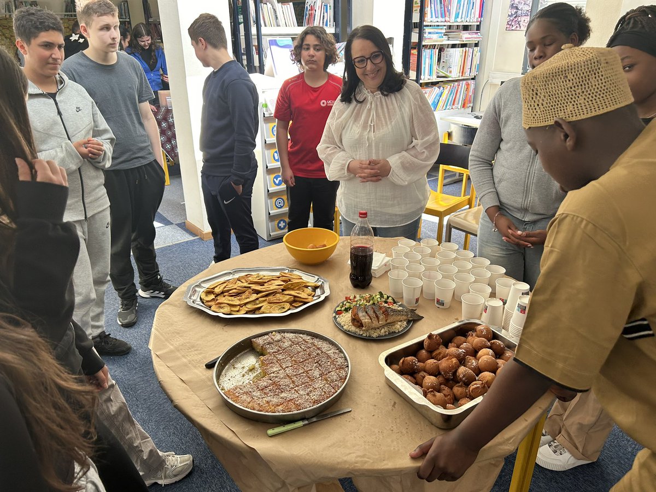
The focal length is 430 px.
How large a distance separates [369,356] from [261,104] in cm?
284

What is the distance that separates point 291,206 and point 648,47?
216cm

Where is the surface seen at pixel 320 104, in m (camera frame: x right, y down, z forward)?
(-0.05, -0.94, 2.90)

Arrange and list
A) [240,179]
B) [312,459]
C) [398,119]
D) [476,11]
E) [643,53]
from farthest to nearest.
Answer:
[476,11], [240,179], [398,119], [643,53], [312,459]

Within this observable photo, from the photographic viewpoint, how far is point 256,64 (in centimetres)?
379

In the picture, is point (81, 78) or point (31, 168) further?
point (81, 78)

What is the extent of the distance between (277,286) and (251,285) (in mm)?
96

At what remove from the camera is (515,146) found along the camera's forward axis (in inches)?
71.9

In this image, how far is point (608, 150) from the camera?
0.76 metres

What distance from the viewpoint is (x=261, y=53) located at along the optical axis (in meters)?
3.75

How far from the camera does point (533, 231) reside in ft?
5.93

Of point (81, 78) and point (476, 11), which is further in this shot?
point (476, 11)

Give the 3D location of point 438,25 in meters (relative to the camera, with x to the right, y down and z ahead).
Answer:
(1.37, -2.73, 5.39)

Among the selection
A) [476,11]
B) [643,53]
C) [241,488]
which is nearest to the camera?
[241,488]

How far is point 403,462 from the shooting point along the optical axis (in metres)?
0.95

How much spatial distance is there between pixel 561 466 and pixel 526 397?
4.11 feet

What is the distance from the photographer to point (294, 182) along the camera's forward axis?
3.08 m

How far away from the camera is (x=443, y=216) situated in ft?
10.5

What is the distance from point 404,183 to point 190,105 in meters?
2.16

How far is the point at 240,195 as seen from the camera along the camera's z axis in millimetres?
2918

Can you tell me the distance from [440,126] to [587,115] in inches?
203

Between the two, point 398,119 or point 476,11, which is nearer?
point 398,119

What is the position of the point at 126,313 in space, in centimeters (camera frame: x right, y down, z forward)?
(-131, 44, 282)
